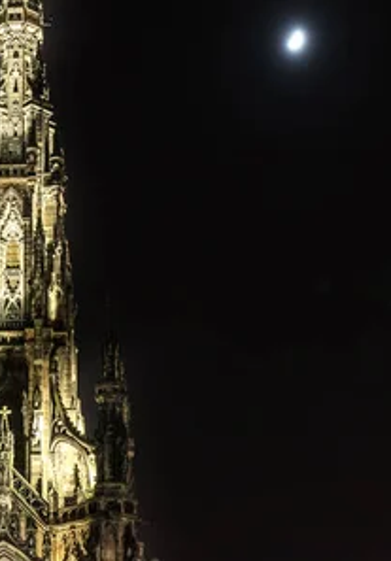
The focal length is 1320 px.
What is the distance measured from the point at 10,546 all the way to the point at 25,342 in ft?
30.6

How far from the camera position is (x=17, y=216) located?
60.7m

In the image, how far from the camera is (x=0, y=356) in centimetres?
5743

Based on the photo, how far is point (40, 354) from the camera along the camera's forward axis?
56.7 metres

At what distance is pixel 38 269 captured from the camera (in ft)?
192

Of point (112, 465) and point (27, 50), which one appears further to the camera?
point (27, 50)

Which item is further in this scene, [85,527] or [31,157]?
[31,157]

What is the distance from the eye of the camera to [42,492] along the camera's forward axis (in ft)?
177

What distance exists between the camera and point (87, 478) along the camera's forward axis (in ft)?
179

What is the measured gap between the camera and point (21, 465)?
5518 cm

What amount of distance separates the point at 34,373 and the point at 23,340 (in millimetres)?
1839

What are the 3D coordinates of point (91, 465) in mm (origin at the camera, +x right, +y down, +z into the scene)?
(-4340, 7736, 54648)

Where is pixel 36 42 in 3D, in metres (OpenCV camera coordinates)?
(-7.93, -11.88, 66.07)

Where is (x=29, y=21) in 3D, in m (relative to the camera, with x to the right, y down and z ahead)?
(-8.34, -12.96, 66.35)

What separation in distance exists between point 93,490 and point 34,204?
15118 millimetres

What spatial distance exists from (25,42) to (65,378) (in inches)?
727

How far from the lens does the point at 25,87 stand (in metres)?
64.3

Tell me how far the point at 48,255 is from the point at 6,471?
1075 centimetres

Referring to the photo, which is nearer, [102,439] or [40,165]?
[102,439]

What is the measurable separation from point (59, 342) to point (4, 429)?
5373 millimetres

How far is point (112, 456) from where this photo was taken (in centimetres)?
5206
